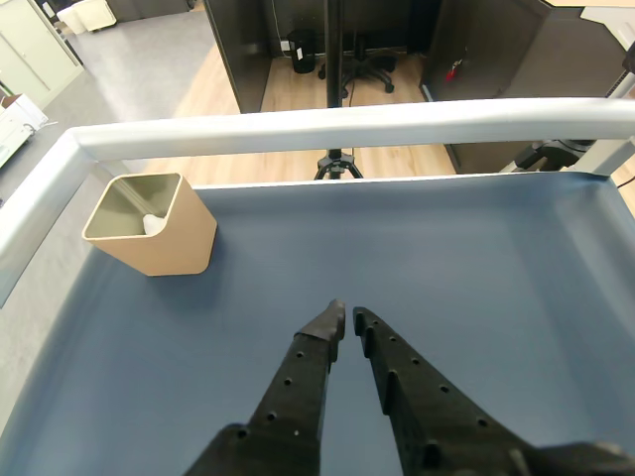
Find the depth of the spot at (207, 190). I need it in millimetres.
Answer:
The spot at (207, 190) sits about 381 mm away.
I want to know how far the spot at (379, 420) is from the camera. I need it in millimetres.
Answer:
It's about 219 mm away.
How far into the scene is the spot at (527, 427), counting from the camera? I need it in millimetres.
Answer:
I'd estimate 211 mm.
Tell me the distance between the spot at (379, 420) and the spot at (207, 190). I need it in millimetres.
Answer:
I get 363 mm.
